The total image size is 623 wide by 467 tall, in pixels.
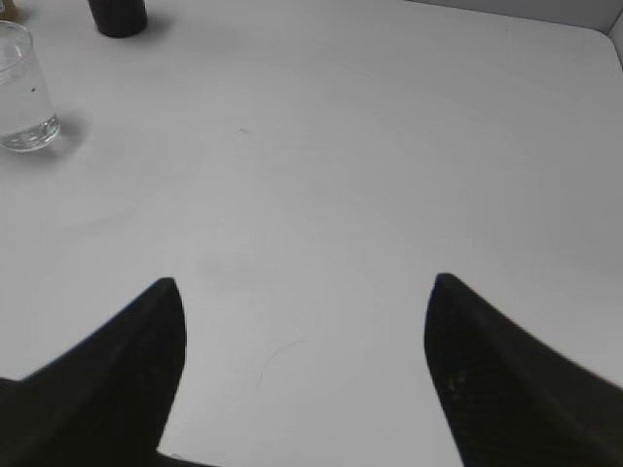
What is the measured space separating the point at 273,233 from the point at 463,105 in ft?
0.855

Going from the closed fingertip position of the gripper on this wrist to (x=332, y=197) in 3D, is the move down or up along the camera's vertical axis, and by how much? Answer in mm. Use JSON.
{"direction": "up", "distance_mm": 42}

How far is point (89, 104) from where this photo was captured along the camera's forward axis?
18.87 inches

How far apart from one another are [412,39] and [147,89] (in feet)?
1.028

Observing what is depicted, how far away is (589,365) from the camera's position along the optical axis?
1.143 feet

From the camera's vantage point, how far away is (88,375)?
78mm

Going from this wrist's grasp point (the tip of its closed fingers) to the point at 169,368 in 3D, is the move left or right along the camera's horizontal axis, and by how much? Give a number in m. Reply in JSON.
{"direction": "left", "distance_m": 0.031}

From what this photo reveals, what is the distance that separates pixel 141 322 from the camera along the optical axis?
0.095 m

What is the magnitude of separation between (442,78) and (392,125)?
4.00 inches

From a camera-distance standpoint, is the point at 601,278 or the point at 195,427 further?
the point at 601,278

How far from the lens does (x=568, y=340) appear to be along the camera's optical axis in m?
0.359

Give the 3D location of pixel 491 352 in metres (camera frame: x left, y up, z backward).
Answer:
(-0.031, -0.024, -0.085)

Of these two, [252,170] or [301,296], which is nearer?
[301,296]

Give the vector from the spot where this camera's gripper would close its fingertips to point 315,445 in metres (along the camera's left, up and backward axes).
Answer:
(-0.003, -0.121, -0.185)

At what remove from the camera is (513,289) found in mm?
382

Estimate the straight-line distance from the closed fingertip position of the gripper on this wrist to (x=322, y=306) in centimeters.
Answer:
24.5

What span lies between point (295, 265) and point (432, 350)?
0.887ft

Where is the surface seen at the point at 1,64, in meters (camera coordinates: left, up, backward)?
(0.249, 0.121, -0.384)

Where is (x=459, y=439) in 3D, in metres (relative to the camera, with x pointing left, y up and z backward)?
(-0.031, -0.047, -0.102)

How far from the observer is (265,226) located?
404 mm

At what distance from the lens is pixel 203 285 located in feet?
1.207

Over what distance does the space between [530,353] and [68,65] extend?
555 millimetres

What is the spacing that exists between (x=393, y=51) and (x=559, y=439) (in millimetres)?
552

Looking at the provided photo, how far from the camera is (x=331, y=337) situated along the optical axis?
349 millimetres

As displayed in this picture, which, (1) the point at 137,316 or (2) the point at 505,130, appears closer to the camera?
(1) the point at 137,316

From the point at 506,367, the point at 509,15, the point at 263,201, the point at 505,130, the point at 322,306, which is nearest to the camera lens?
the point at 506,367

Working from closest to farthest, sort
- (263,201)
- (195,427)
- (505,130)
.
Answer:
(195,427) → (263,201) → (505,130)
